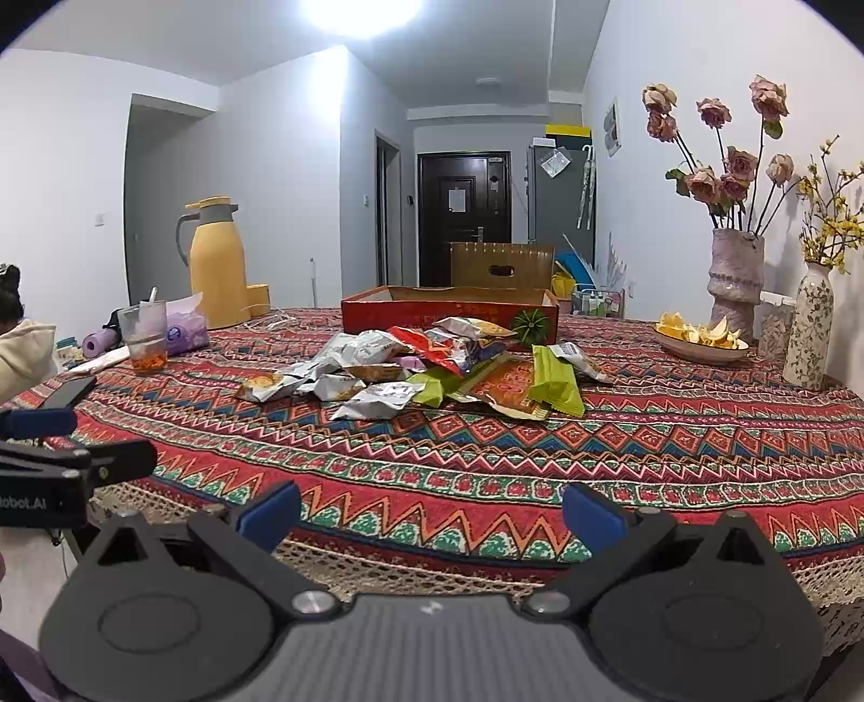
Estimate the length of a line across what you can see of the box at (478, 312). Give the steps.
Physical size: about 32.8 cm
Endpoints: (341, 305), (558, 317)
Size in the image = sqrt((558 - 341)^2 + (317 - 305)^2) = 217 px
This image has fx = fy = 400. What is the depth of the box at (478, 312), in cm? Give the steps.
Distance = focal length * physical size / size in the image = 400 * 32.8 / 217 = 60.5 cm
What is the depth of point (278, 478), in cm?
26.3
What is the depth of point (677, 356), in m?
0.560
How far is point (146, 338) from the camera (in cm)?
49.7
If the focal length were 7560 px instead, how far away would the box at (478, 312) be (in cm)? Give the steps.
Distance = focal length * physical size / size in the image = 7560 * 32.8 / 217 = 1142.7 cm
